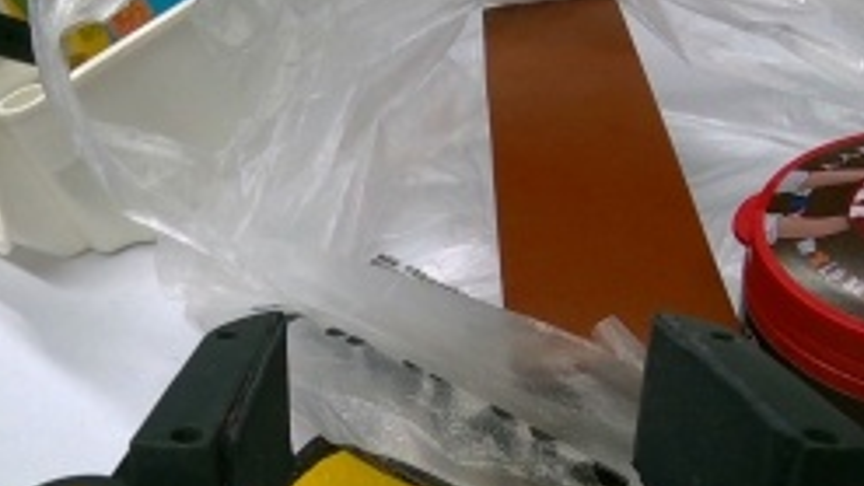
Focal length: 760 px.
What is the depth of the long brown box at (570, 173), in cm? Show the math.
Physical size ≈ 4.7 cm
Endpoints: (495, 189), (674, 153)
Size in pixels = √((674 − 495)² + (189 − 153)²) = 183 px
Distance from the camera = focal length × physical size / size in pixels = 760 × 4.7 / 183 = 19.5 cm
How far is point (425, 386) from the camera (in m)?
0.168
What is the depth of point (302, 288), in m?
0.215
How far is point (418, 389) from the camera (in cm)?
16.9
